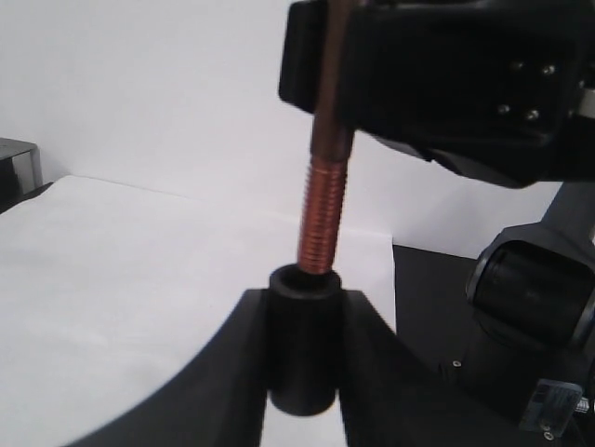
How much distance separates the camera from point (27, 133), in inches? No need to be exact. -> Estimated at 31 in.
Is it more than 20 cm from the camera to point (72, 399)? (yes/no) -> Yes
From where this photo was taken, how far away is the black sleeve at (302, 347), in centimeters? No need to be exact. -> 10 cm or so.
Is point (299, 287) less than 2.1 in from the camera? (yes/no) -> No
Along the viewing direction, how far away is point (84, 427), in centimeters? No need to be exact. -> Estimated at 39 cm.
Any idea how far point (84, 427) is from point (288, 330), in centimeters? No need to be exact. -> Somewhere around 37 cm.
